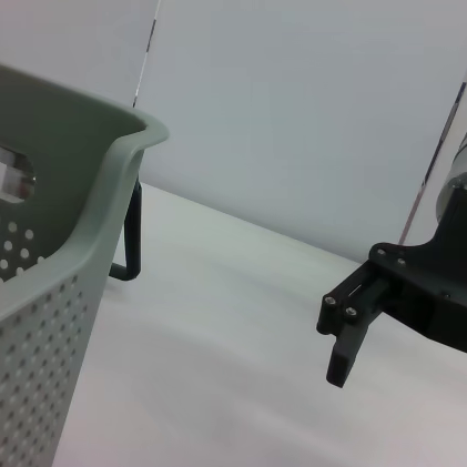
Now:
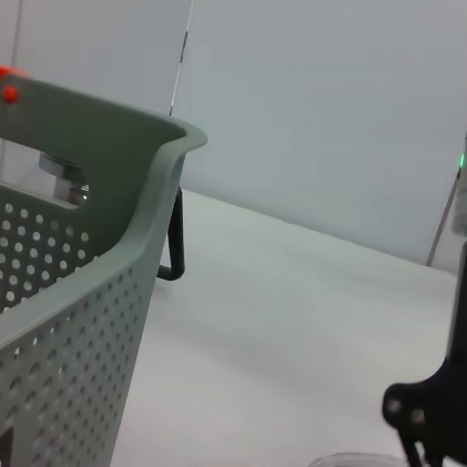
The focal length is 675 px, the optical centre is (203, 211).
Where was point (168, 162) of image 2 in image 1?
[123, 158]
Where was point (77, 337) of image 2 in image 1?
[5, 357]
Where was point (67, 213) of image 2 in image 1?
[10, 207]
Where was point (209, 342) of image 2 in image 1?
[162, 348]
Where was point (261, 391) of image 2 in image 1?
[214, 403]
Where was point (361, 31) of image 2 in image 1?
[334, 31]
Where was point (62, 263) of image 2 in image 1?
[3, 262]
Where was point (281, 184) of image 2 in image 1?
[245, 183]
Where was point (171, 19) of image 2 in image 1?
[139, 5]
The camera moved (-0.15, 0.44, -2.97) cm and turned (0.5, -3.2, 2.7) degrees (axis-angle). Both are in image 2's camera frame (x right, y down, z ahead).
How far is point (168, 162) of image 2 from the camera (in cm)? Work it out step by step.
Same point in image 1: (123, 158)
Lens distortion: small
Without the rotation = (123, 158) rotated by (-0.5, 3.2, -2.7) degrees = (159, 167)
Disparity in x = 159 − 168 = -9 px, too small to triangulate
Depth ≈ 26.1 cm
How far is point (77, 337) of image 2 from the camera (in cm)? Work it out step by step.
Same point in image 1: (5, 357)
Lens distortion: small
Without the rotation = (5, 357) rotated by (-0.5, 3.2, -2.7) degrees = (52, 369)
Disparity in y = 369 − 337 = 32 px
Pixels from centre = 369 − 211 = 158 px
Depth = (focal length × move down − pixels from centre × move ahead) ÷ disparity = (675 × 0.44 − 158 × (-2.97)) ÷ 32 = (297 − (-469.26)) ÷ 32 = 766.26 ÷ 32 = 23.9 cm
